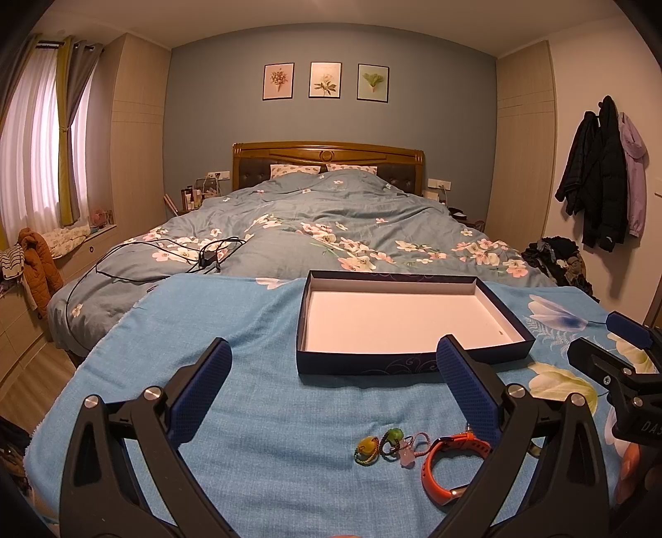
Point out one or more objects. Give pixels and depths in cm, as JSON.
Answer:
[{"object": "open dark blue box", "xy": [414, 364], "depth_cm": 23.9}, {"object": "orange wristband", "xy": [445, 468], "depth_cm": 14.1}, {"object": "blue flowered cloth", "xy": [265, 339], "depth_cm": 28.0}, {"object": "floral duvet", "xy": [331, 224], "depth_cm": 100.4}]

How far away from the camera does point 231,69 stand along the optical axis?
182.5 cm

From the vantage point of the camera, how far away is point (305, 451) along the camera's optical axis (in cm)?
16.0

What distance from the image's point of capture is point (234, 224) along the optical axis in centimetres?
108.2

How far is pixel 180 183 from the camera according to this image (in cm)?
231.7

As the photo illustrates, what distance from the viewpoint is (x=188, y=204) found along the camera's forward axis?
2.078 m

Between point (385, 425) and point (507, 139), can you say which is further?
point (507, 139)

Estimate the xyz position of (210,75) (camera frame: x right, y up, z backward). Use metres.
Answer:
(-1.258, 1.957, -1.837)

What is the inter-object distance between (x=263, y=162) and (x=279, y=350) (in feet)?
7.352

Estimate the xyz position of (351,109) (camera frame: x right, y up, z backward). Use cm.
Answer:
(17.2, 146.2, -203.8)

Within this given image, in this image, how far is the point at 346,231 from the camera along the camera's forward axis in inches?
39.65

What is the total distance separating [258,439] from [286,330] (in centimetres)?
15.0

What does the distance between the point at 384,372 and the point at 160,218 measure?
2.975 m

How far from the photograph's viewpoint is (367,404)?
210 mm

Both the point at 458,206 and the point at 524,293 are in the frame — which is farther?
the point at 458,206

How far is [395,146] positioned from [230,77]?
71.17 inches

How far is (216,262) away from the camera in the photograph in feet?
2.197
